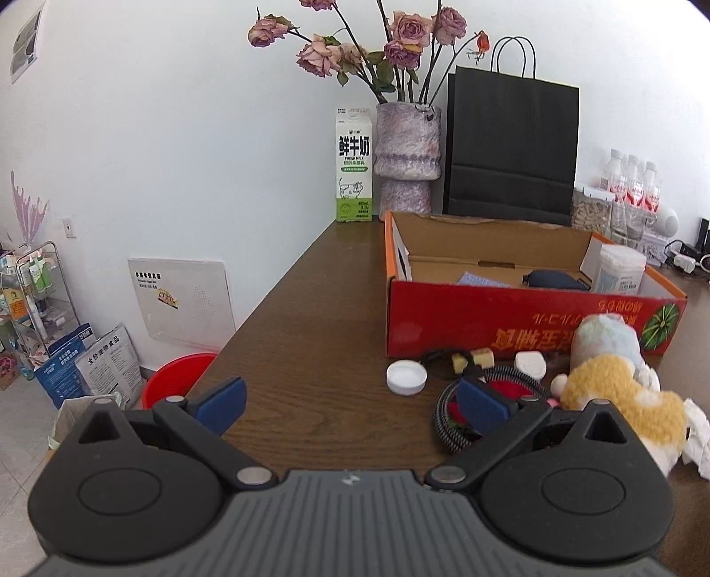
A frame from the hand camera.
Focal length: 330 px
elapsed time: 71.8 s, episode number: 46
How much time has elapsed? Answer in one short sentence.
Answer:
The elapsed time is 71.8 s.
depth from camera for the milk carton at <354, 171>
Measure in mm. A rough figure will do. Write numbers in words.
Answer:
Six hundred fourteen millimetres
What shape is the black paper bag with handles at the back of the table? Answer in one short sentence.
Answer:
The black paper bag is rectangular.
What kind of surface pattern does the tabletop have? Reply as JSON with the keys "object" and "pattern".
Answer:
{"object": "tabletop", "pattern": "wood grain"}
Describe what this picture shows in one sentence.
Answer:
A gripper reaches towards a brown table that holds an open cardboard box, a soft toy, a vase of flowers, a bag and various other items against a white wall.
